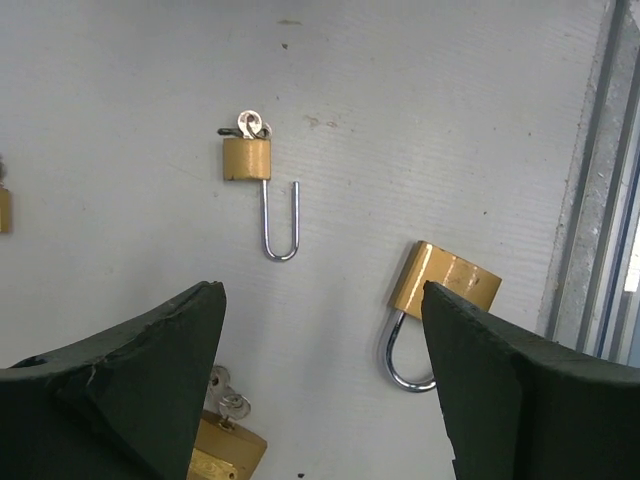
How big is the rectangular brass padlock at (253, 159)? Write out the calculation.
Actual size ≈ 2.9 cm
Edges: (223, 159), (270, 159)
Apparent size = 270 − 223 = 47 px
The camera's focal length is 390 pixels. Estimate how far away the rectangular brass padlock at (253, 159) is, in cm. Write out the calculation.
Distance = focal length × actual size ÷ apparent size = 390 × 2.9 ÷ 47 = 24.1 cm
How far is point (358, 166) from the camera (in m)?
0.271
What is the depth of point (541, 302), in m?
0.297
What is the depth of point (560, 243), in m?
0.300
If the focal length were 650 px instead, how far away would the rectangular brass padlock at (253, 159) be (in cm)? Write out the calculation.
Distance = focal length × actual size ÷ apparent size = 650 × 2.9 ÷ 47 = 40.1 cm
